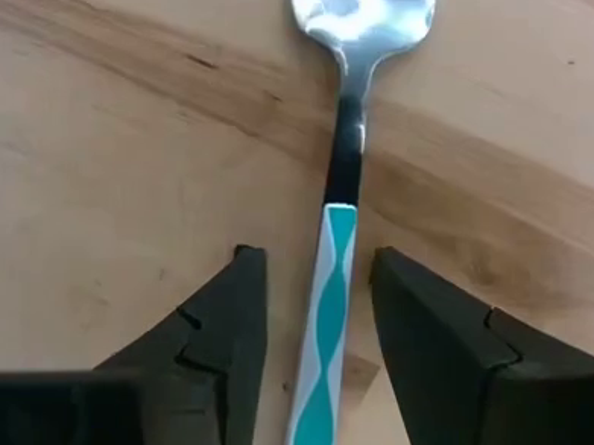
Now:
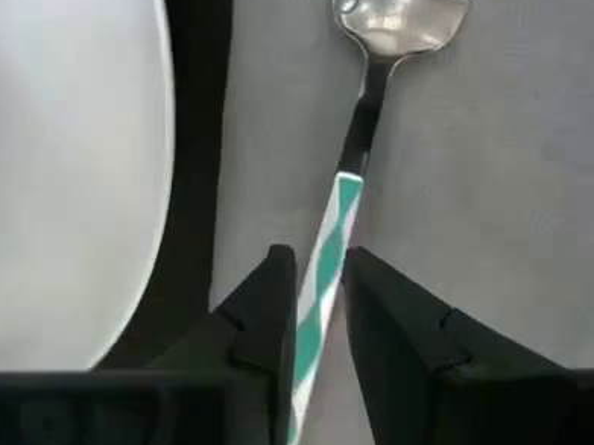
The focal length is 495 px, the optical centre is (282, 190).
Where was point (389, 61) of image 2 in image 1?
moved
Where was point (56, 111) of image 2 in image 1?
out of view
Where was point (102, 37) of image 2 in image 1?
out of view
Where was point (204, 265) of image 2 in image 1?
out of view
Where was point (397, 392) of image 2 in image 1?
on the gripper
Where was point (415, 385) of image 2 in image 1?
on the gripper
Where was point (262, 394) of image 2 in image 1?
on the gripper
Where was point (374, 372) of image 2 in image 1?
on the gripper
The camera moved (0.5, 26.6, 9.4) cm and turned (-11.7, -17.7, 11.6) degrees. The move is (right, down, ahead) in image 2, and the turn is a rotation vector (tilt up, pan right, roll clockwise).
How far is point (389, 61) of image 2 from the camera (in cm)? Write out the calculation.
Same point in image 1: it moved, so can't triangulate
Depth: about 11.2 cm
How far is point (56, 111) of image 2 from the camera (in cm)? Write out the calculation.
Same point in image 1: out of view, so can't triangulate
Depth: about 14.4 cm
